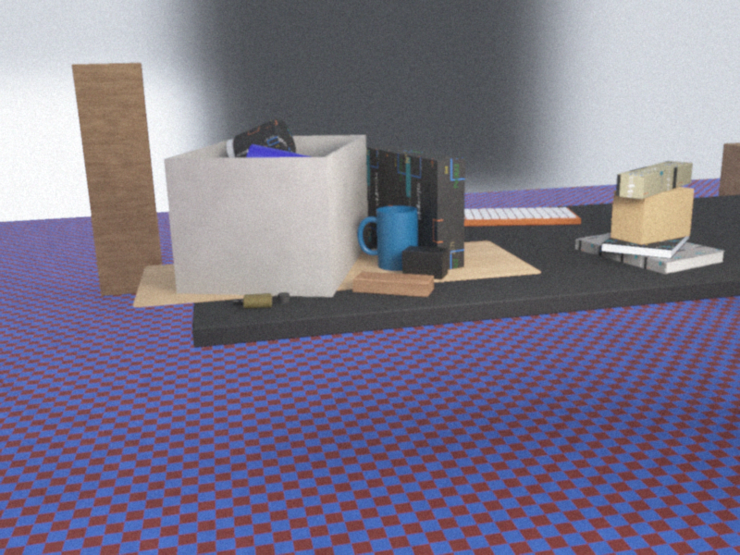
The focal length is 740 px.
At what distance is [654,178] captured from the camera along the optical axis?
1281 millimetres

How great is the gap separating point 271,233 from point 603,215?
3.014 feet

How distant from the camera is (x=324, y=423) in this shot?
2.167 meters

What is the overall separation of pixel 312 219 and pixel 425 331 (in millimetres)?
1799

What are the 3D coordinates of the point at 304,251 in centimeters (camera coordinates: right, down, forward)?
(-10.2, -4.1, 116.6)

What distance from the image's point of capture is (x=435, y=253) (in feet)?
4.097

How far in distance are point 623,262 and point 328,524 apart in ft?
2.874

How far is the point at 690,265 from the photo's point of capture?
4.224 ft

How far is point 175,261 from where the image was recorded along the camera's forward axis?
3.949 feet

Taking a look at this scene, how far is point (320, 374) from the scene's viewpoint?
2.517 meters

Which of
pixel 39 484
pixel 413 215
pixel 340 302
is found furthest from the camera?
pixel 39 484

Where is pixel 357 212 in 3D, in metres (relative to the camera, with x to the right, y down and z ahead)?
(-0.024, -0.123, 1.401)

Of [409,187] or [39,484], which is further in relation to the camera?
[39,484]

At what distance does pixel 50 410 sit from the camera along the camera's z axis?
90.43 inches

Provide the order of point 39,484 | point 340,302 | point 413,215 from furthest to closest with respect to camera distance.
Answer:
point 39,484, point 413,215, point 340,302

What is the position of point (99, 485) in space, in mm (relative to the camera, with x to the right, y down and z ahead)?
(-681, 523, 1870)

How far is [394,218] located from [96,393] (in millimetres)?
1529

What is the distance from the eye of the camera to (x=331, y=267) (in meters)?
1.170

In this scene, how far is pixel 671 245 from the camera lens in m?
1.306

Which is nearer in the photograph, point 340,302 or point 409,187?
point 340,302

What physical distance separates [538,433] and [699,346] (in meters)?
0.953

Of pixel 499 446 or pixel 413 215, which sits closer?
pixel 413 215

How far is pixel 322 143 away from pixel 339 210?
1.022 ft
